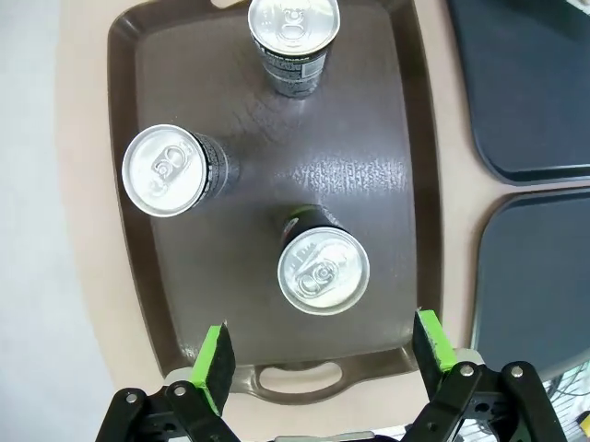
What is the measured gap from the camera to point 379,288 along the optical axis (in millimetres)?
316

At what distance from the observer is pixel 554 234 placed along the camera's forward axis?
0.308 metres

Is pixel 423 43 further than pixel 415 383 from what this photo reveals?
No

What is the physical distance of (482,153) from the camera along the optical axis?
0.944ft

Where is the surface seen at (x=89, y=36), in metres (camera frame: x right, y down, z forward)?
(-0.218, -0.201, 0.267)

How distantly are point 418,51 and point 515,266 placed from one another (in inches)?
9.83

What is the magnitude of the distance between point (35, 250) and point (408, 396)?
48.0cm

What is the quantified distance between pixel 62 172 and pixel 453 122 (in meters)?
0.403

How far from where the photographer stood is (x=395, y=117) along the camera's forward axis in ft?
0.939

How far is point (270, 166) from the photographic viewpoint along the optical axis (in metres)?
0.293

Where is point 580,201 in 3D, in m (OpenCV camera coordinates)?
(0.348, -0.030, 0.301)

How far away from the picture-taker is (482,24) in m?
0.266

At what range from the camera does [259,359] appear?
0.331m

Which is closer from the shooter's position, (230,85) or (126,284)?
(230,85)

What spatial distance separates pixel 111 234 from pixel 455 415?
332 mm

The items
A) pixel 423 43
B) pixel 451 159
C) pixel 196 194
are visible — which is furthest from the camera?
pixel 451 159

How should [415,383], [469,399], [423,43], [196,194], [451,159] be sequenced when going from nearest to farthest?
1. [469,399]
2. [196,194]
3. [423,43]
4. [451,159]
5. [415,383]

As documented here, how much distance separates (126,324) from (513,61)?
1.680ft

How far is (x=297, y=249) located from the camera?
18.1cm

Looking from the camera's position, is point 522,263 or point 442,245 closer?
point 442,245

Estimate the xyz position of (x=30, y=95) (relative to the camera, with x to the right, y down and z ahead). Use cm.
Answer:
(-30.5, -15.0, 27.7)

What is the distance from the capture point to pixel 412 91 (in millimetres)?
277

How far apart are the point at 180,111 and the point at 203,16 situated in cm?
9.8
